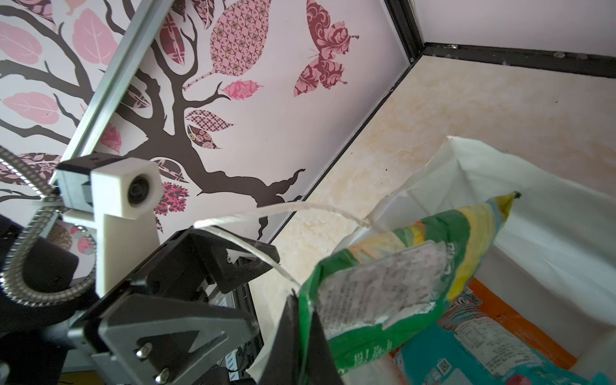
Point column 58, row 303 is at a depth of 0.163 m.
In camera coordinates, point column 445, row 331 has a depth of 0.250 m.
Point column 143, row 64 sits 0.364 m from the camera.
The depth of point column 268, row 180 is 0.587 m.
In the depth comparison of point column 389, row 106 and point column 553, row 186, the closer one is point column 553, row 186.
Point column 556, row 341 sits 0.230 m from the camera.
